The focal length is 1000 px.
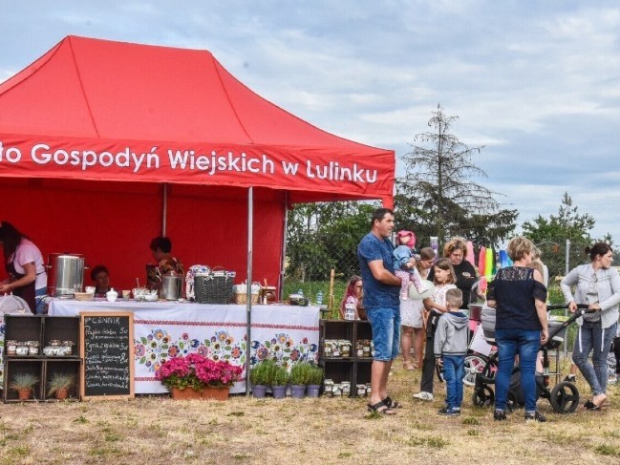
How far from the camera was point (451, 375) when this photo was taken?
9093 mm

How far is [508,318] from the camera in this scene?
8670mm

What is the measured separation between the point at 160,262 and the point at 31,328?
203 centimetres

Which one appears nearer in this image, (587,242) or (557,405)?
(557,405)

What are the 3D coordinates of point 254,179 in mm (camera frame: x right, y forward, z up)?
(-543, 9793, 515)

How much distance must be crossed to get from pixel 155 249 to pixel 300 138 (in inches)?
90.7

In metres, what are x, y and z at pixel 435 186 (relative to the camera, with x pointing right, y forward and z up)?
(4.40, 35.12, 1.61)

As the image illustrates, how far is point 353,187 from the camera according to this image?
1026cm

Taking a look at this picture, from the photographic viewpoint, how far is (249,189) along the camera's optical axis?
32.7 feet

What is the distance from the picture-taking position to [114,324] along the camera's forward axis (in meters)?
9.58

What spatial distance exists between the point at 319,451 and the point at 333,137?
4.34 m

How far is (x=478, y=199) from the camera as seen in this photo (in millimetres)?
35683

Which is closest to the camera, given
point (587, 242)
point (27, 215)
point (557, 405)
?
point (557, 405)

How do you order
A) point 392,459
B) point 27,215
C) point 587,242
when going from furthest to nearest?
point 587,242 > point 27,215 > point 392,459

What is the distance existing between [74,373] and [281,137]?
123 inches

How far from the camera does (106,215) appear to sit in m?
12.3

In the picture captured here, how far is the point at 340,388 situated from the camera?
10.1 m

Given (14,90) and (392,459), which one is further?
(14,90)

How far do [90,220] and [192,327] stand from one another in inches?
122

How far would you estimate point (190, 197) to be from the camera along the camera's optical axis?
12.7 m

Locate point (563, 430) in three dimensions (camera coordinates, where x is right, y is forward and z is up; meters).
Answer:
(2.13, 8.40, -1.67)

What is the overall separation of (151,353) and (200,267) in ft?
3.29

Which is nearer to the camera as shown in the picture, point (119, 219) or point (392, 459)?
point (392, 459)
